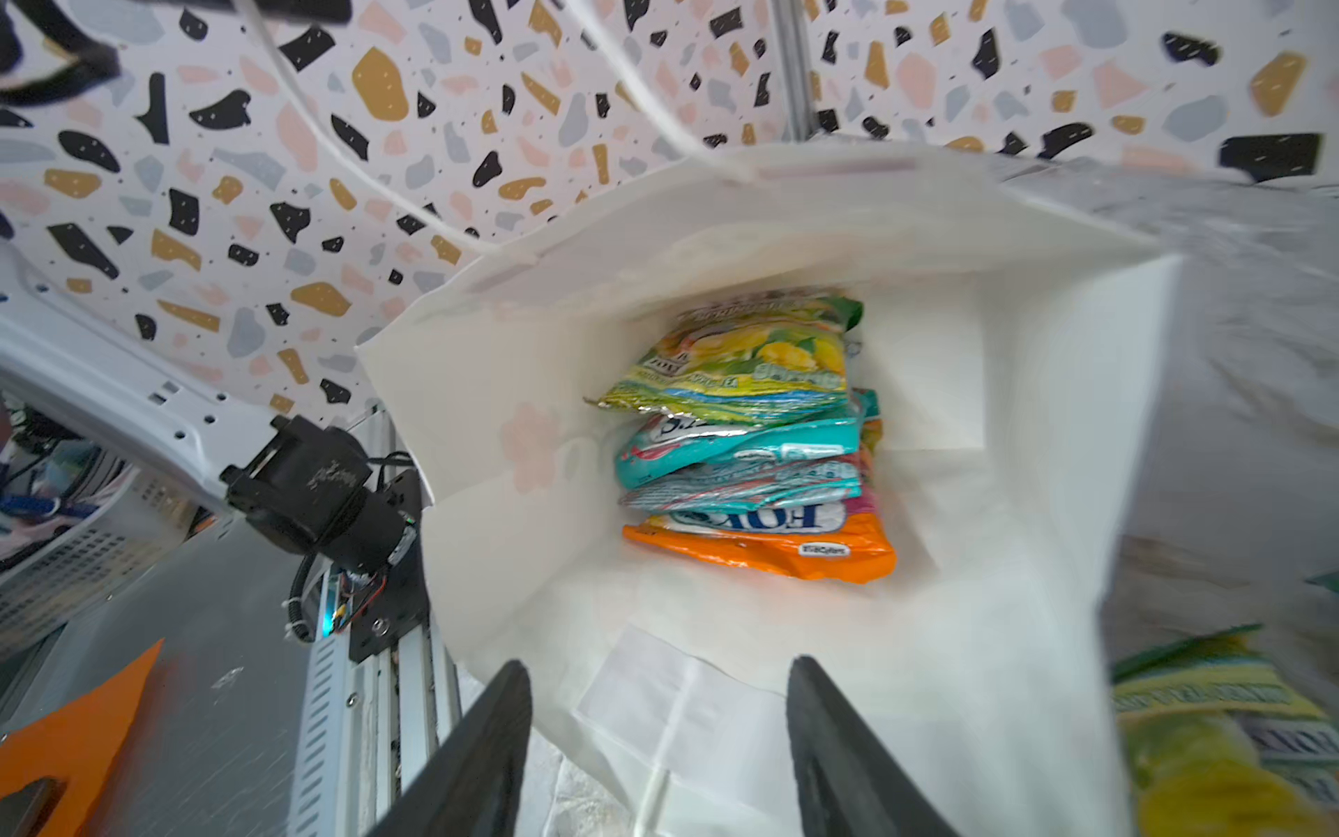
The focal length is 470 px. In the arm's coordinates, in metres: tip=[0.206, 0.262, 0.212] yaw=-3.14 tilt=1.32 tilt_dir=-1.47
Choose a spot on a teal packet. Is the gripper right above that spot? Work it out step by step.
Teal packet: pixel (671, 443)
Going straight down, the gripper lands at: (753, 788)
Error right in the image ~ -0.022 m
Error up in the image ~ 0.149 m
Image right, in the arm's axes = (cos(yaw), sin(yaw)) = (cos(-3.14), sin(-3.14)) = (-1.000, -0.002)
Image up, in the arm's axes = (-sin(yaw), cos(yaw)) = (0.002, -1.000)
Move = error right * image right + error up * image up = -0.022 * (-1.000, -0.002) + 0.149 * (0.002, -1.000) = (0.022, -0.149) m
Target = tip + move = (0.206, 0.262) + (0.022, -0.149) = (0.228, 0.113) m
Distance to move = sqrt(0.022**2 + (-0.149)**2) = 0.151 m
Lined up (within 0.02 m)? 0.151 >= 0.02, so no
